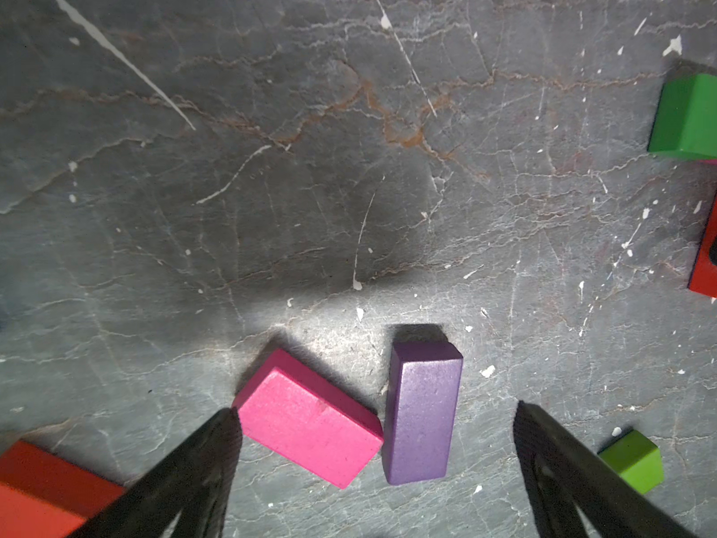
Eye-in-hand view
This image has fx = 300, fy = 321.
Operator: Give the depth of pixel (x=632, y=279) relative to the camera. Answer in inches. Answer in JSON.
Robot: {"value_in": 6.0}
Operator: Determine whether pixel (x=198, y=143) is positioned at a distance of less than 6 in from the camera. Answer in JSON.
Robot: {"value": true}
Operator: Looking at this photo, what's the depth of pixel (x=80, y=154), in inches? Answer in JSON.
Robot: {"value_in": 4.0}
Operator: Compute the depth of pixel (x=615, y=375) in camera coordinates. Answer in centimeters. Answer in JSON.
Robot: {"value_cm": 16.9}
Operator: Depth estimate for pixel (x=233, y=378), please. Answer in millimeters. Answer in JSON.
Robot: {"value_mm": 129}
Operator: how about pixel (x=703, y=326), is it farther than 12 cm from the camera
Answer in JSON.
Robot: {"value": true}
